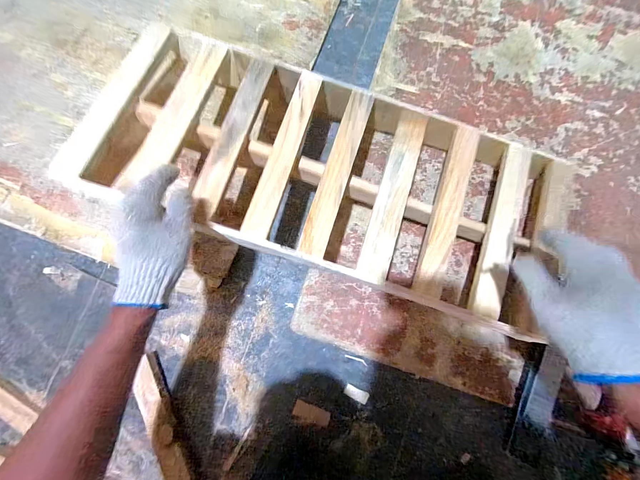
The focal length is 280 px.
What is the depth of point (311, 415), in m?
0.47
